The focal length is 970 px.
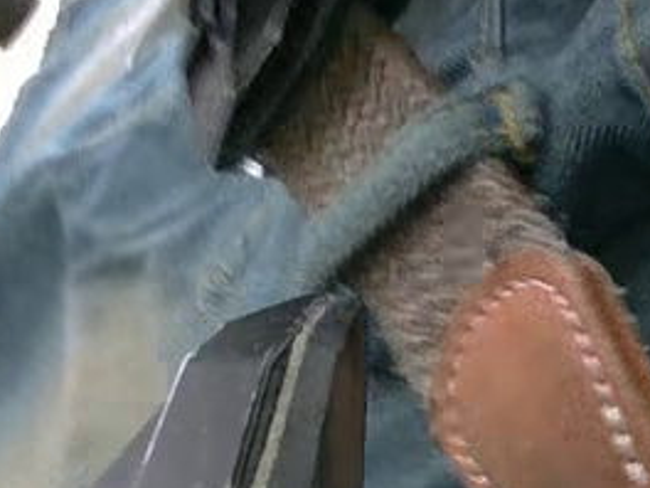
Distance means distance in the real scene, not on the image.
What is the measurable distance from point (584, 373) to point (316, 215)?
0.067 metres

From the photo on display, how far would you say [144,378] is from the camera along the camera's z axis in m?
0.246

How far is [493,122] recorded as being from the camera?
14.4 cm

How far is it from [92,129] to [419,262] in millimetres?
243

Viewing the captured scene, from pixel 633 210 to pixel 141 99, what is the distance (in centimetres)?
24.6

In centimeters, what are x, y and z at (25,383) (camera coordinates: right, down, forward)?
(-8.9, 4.2, 30.4)

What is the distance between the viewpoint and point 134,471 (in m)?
0.069

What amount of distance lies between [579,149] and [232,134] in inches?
2.72

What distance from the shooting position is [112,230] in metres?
0.309

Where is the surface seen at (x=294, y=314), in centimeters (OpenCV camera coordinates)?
(-0.3, 0.7, 9.8)

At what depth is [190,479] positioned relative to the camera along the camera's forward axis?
6.7 cm

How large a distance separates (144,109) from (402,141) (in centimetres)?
20.4

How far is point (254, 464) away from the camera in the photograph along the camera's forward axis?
0.224ft

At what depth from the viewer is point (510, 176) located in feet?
0.464

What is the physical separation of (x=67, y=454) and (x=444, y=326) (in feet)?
0.483

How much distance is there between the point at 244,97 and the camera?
0.575 feet

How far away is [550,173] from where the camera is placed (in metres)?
0.140

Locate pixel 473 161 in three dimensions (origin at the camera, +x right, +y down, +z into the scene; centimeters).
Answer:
(2.2, -1.2, 14.4)

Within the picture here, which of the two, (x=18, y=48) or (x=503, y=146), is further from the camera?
(x=18, y=48)
